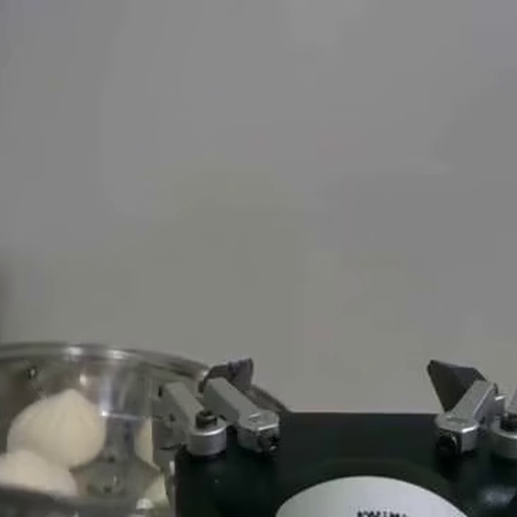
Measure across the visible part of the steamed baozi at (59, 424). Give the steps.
Actual size ≈ 7.2 cm
Opposite edges: (19, 413), (104, 438)
Size in pixels = √((104 - 19)² + (438 - 413)²) = 89 px
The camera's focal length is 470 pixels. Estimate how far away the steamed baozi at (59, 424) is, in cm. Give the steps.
Distance from the camera = focal length × actual size / size in pixels = 470 × 7.2 / 89 = 38.0 cm
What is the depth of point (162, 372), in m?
0.506
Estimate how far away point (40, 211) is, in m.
0.910
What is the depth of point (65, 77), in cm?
92.6
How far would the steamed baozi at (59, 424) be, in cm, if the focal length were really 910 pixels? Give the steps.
Distance from the camera = focal length × actual size / size in pixels = 910 × 7.2 / 89 = 73.6 cm
